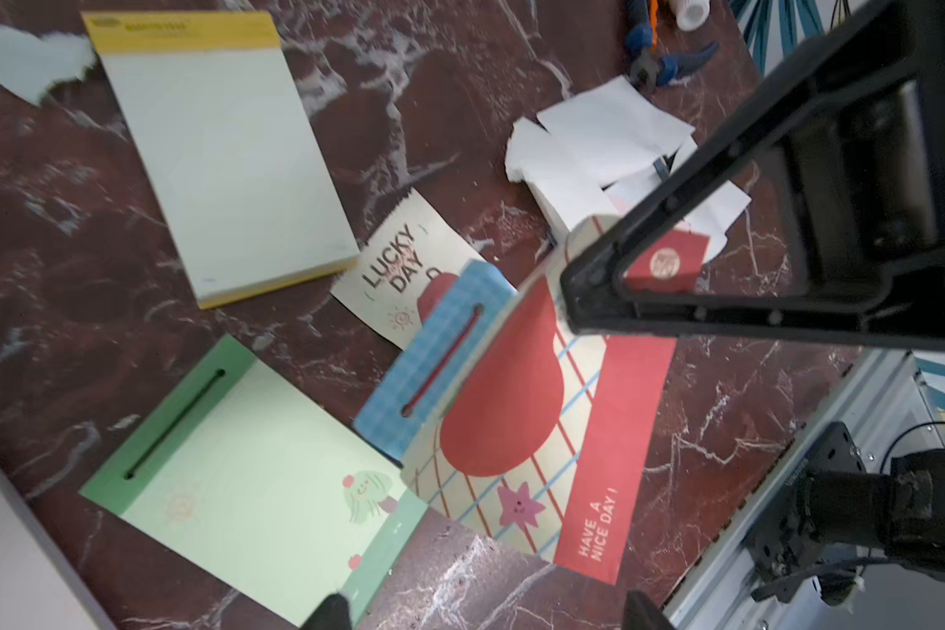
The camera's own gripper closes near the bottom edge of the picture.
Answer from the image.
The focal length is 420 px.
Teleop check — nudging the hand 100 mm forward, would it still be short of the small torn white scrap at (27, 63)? Yes.
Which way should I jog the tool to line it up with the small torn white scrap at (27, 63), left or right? left
